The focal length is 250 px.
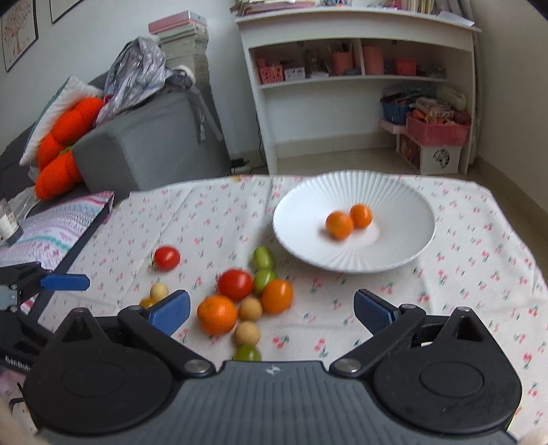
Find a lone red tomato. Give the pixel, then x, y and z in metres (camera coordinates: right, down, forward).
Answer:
(167,257), at (-0.146, 0.035, 0.336)

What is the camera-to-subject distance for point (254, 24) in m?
0.671

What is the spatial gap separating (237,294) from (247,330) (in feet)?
0.147

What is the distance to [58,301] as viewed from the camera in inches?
12.85

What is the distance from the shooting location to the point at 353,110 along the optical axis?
1.235 meters

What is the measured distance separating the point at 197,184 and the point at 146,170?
173 millimetres

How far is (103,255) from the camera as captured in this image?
1.337ft

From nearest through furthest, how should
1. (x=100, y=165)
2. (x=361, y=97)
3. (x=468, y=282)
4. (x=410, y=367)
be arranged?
(x=410, y=367) < (x=468, y=282) < (x=100, y=165) < (x=361, y=97)

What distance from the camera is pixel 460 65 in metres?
0.729

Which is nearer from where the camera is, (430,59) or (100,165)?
(100,165)

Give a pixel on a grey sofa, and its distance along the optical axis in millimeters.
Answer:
(151, 140), 606 millimeters

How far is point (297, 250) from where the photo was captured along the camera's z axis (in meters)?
0.283

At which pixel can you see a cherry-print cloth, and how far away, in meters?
[480, 260], 0.245 meters

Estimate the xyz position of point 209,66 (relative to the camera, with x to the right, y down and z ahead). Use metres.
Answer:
(-0.317, -0.843, 1.061)

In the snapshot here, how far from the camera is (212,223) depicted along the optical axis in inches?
16.55

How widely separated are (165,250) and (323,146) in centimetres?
123.0

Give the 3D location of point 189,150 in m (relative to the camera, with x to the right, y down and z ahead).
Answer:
(-0.294, -0.292, 0.842)

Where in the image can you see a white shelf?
(356,86)

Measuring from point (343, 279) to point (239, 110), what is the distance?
1190 mm

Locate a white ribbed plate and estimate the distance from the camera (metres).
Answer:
(394, 253), 0.264 metres

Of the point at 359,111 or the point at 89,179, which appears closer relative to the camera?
the point at 89,179

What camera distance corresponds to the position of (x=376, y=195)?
359mm
